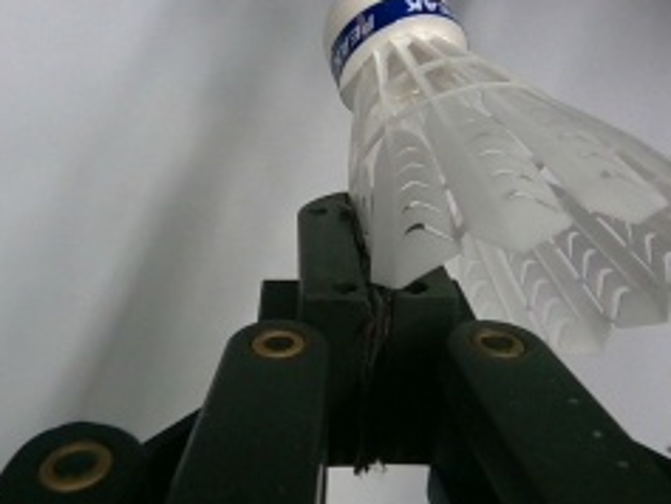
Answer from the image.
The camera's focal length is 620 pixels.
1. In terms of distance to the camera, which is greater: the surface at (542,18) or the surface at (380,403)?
The surface at (542,18).
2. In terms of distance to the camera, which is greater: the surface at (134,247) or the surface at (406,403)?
The surface at (134,247).
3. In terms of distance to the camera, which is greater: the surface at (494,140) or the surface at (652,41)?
The surface at (652,41).
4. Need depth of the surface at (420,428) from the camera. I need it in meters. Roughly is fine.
Around 0.09 meters.
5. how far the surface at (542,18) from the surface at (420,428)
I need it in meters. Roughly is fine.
Around 0.26 meters.
